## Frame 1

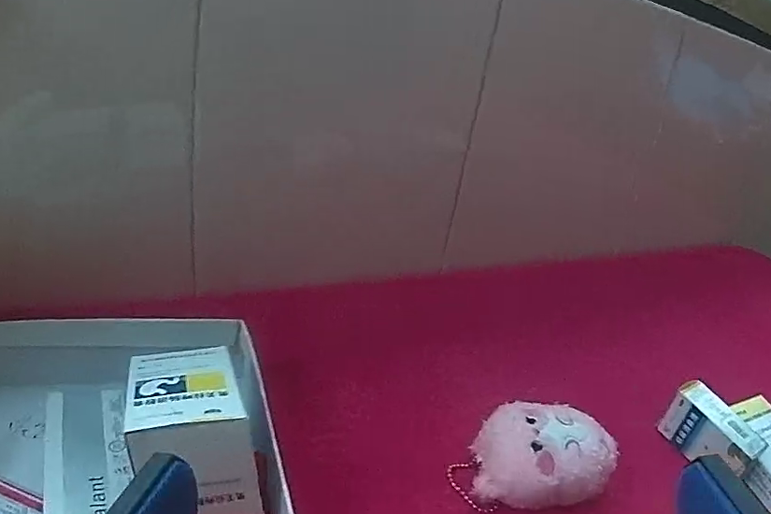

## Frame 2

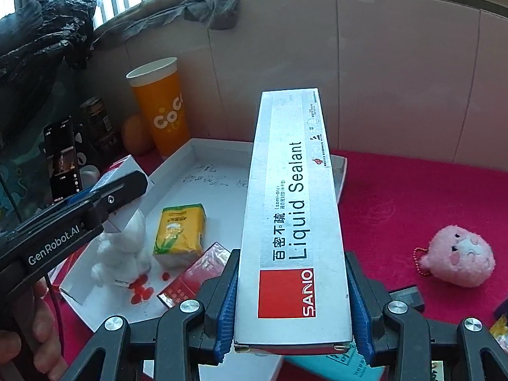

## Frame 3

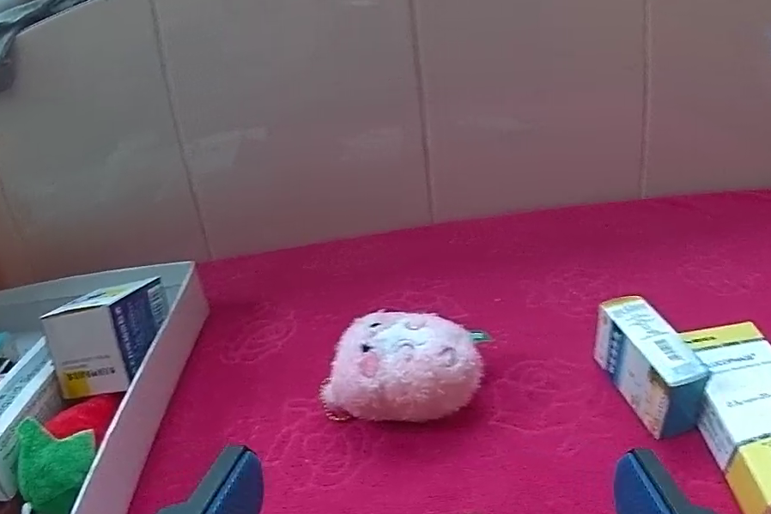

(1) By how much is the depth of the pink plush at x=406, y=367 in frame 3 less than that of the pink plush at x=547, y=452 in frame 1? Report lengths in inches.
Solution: 1.5 inches
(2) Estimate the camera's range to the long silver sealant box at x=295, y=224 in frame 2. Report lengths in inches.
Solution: 4.2 inches
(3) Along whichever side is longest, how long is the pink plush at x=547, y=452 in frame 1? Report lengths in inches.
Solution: 3.1 inches
